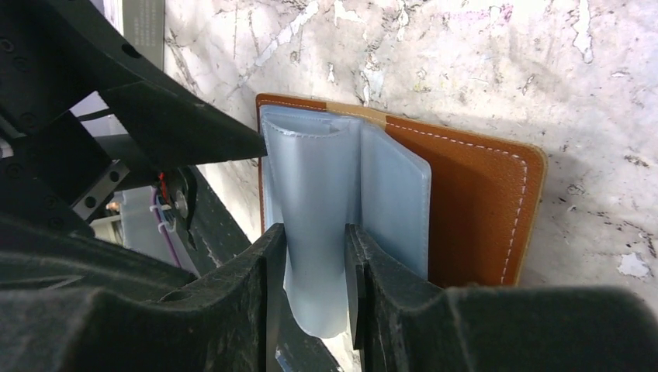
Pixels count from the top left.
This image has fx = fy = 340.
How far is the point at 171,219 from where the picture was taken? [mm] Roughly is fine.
The depth is 422mm.
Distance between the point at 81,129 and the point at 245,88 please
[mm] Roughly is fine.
approx 93mm
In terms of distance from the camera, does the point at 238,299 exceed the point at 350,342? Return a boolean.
false
